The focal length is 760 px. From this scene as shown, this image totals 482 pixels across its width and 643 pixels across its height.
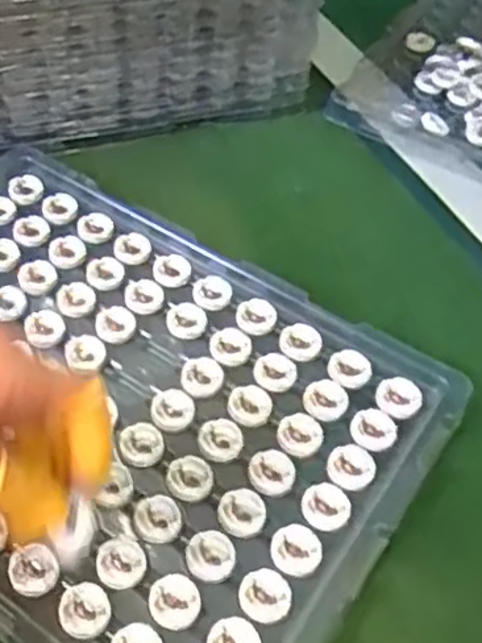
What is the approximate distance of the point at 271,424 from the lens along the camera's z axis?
419mm

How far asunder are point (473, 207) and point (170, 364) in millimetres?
265

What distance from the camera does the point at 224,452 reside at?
1.326 feet

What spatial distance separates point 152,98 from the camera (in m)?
0.564

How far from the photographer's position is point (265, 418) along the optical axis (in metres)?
0.421

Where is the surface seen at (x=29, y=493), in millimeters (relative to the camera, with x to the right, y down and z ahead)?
(-84, 69, 298)

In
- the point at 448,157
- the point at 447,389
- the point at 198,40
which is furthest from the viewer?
the point at 448,157

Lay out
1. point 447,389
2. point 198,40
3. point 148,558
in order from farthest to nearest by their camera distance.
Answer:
point 198,40, point 447,389, point 148,558

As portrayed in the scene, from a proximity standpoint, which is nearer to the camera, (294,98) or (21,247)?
(21,247)

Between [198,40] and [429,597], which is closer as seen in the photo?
[429,597]

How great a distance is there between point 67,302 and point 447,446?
23.2cm

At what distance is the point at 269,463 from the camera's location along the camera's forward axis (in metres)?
0.404

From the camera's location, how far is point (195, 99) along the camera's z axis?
58.3 centimetres

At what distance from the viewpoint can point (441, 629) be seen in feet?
1.207

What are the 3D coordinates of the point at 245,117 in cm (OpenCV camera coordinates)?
(0.3, -16.0, 60.5)

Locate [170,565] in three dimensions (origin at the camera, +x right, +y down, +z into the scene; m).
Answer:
(-0.034, 0.117, 0.363)

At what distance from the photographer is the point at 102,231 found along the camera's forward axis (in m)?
0.499

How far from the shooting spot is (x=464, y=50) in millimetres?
698

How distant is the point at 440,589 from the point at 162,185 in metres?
0.345

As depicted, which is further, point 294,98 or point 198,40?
point 294,98

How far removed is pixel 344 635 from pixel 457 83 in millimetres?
471

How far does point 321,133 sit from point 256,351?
0.234 m
